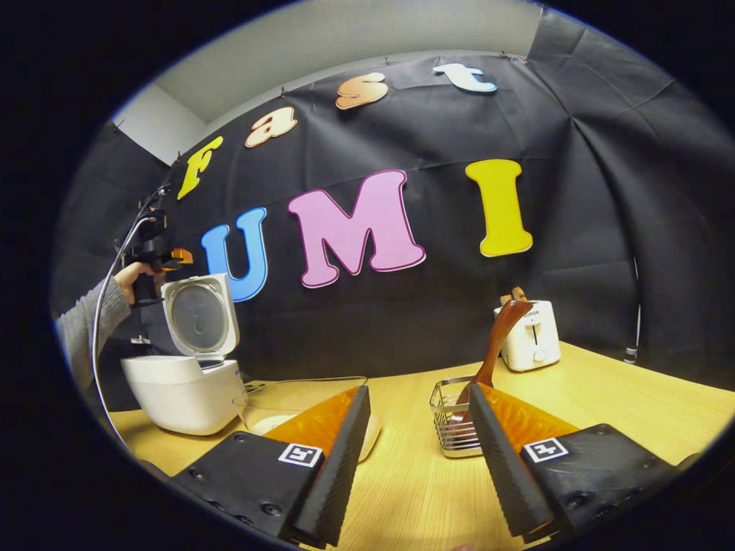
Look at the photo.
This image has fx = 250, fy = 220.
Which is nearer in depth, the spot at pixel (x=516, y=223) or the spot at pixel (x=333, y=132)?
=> spot at pixel (x=516, y=223)
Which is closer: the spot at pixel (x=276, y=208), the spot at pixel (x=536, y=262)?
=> spot at pixel (x=536, y=262)
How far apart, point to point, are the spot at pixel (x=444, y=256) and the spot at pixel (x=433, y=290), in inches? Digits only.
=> 4.0
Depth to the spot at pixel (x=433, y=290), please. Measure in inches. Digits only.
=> 24.0
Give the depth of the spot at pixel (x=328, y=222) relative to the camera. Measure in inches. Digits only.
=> 26.0
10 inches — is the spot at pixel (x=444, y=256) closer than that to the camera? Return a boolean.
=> False
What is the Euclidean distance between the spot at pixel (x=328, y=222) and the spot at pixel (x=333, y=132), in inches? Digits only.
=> 14.9
